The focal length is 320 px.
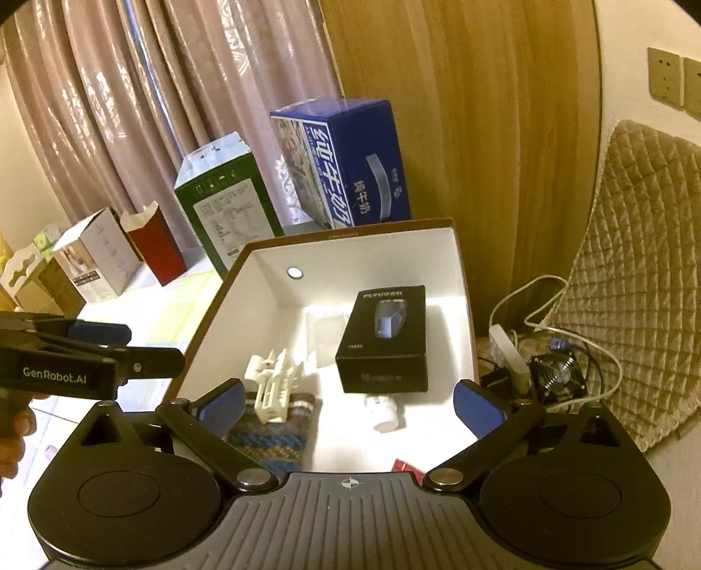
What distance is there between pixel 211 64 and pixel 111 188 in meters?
0.830

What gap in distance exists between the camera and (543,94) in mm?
422

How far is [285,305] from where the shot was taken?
1.469ft

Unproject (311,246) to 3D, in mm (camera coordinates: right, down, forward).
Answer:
(-44, -65, 370)

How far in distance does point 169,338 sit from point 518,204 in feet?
2.281

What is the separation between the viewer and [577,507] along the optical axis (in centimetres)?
4.0

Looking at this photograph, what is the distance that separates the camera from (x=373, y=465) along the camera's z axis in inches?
10.82

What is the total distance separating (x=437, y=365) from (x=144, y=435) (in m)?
0.304

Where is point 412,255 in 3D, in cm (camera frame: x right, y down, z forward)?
(6.9, -5.3, 35.7)

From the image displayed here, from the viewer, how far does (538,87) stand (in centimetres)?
41.3

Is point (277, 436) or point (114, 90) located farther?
point (114, 90)

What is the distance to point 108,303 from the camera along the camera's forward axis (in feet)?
2.052

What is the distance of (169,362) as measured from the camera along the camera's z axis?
0.168 m

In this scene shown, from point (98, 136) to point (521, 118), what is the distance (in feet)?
5.786

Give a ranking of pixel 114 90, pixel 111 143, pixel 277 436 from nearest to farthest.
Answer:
pixel 277 436 → pixel 114 90 → pixel 111 143

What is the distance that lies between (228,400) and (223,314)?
0.775 feet

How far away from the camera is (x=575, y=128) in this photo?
453 millimetres

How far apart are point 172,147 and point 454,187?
1291 millimetres

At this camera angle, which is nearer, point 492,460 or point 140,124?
point 492,460

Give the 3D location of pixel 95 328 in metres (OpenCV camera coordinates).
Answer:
(-0.201, 0.020, 0.202)

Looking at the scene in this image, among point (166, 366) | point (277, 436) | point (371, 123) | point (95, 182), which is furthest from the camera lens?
point (95, 182)

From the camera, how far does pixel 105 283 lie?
0.597 m

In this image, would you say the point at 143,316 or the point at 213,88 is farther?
the point at 213,88
